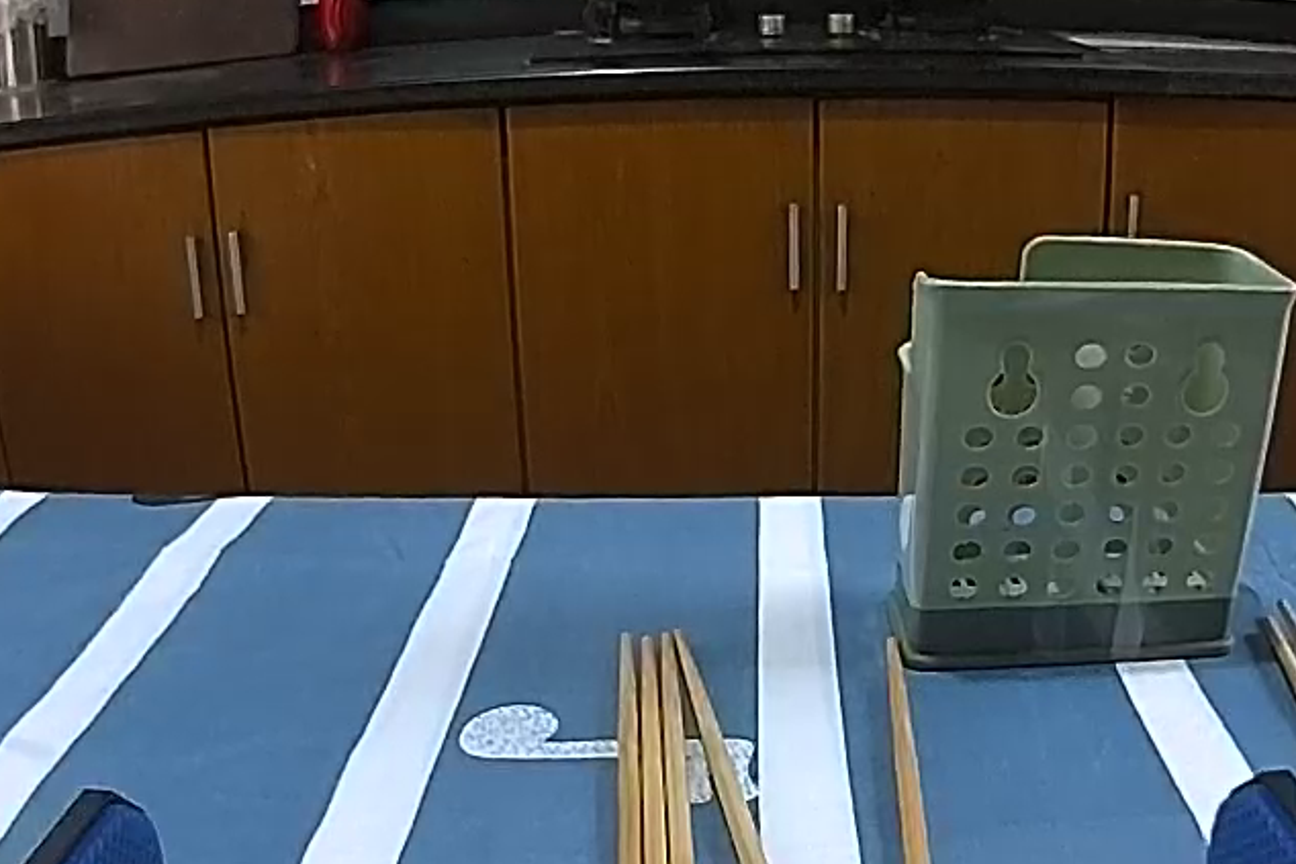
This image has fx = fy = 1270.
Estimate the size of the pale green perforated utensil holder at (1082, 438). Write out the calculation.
Physical size: about 15.3 cm
Opposite edges: (1089, 657), (1102, 237)
Size in pixels = sqrt((1102 - 1089)^2 + (657 - 237)^2) = 420 px
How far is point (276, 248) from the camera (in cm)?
150.4
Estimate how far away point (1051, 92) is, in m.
1.472
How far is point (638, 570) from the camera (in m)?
0.518
